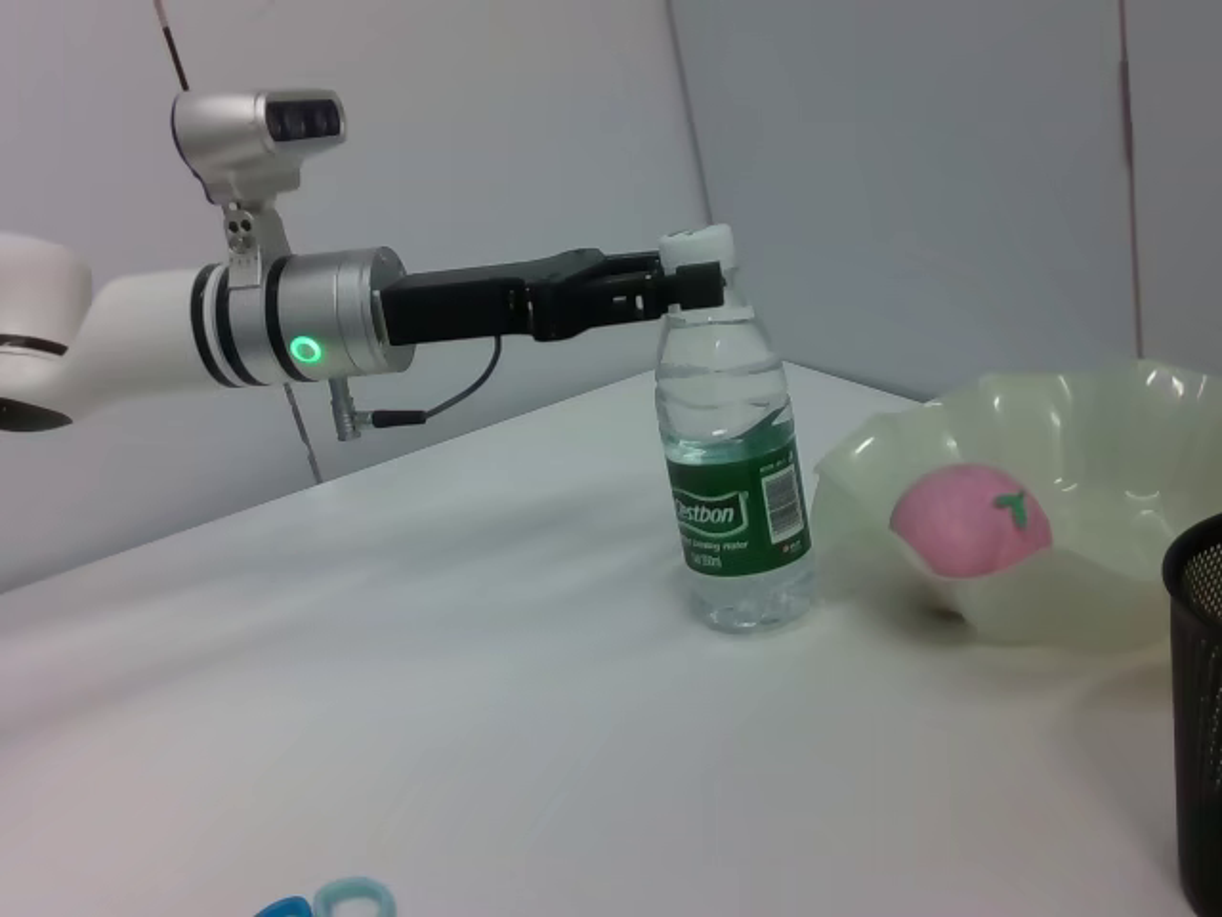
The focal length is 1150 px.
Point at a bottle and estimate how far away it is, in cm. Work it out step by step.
Location: (722, 392)
Edge pixels: (691, 234), (764, 628)
Apparent span = √((764 − 691)² + (628 − 234)²) = 401 px
Real span ≈ 18.3 cm
Distance = focal length × real span ÷ apparent span = 1150 × 18.3 ÷ 401 = 52.5 cm
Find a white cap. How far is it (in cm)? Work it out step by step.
Location: (711, 243)
Edge pixels: (660, 260), (733, 246)
Apparent span = √((733 − 660)² + (260 − 246)²) = 74 px
Real span ≈ 3.1 cm
Distance = focal length × real span ÷ apparent span = 1150 × 3.1 ÷ 74 = 48.2 cm
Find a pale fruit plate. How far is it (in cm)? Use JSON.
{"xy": [1114, 447], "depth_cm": 57.5}
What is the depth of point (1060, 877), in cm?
36.5
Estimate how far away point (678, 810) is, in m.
0.43
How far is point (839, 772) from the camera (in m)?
0.43
